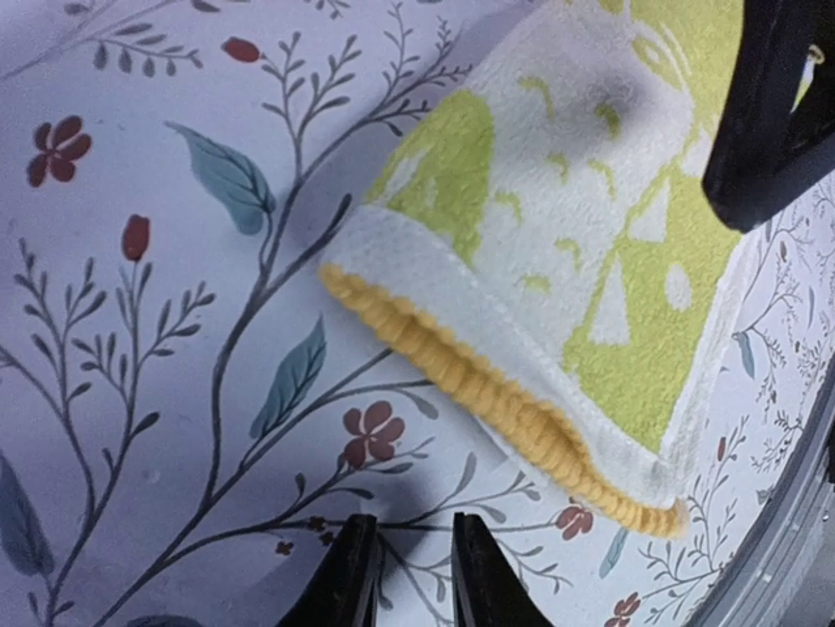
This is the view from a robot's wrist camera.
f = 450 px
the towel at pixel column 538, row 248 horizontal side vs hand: right
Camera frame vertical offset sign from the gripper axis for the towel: up
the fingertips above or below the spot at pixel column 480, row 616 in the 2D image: above
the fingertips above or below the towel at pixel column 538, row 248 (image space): below
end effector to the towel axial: 3cm
